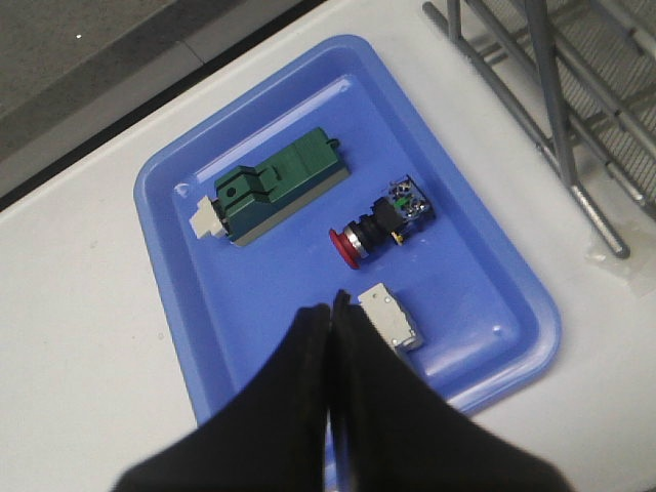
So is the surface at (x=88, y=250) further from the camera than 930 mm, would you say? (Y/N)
N
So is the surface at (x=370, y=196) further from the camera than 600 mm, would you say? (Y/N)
N
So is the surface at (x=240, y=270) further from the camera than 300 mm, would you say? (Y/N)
Y
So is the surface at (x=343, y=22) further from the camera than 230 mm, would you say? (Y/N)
Y
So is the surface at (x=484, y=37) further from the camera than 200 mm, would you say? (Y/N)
Y
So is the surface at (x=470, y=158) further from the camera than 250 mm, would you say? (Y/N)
Y
